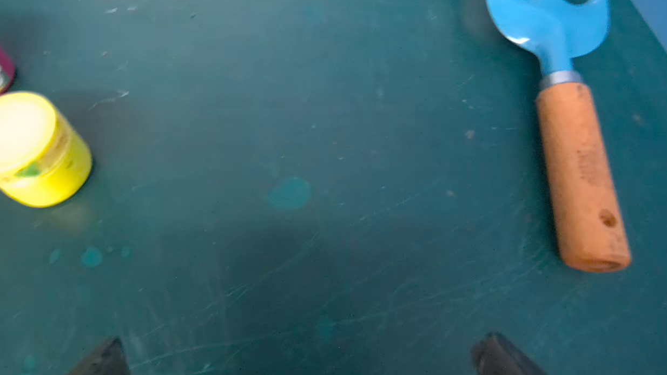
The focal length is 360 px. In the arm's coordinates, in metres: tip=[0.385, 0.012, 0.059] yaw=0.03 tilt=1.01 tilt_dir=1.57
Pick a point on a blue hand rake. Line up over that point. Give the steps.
Blue hand rake: at (562, 86)
Spot straight below the gripper: (289, 373)
Offset right in the image: about 0.137 m
Offset up in the image: about 0.119 m
Image right, in the arm's axes = (cos(yaw), sin(yaw)) = (cos(0.03), sin(0.03)) = (1.000, 0.030)
Image up, in the arm's axes = (-sin(yaw), cos(yaw)) = (-0.030, 1.000)
Move = offset right * image right + offset up * image up = 0.137 * (1.000, 0.030) + 0.119 * (-0.030, 1.000) = (0.133, 0.123) m
Target = tip + move = (0.385, 0.012) + (0.133, 0.123) = (0.518, 0.135) m
Length of the move = sqrt(0.133^2 + 0.123^2) = 0.181 m
Lined up before moving (within 0.02 m)? 0.181 >= 0.02, so no
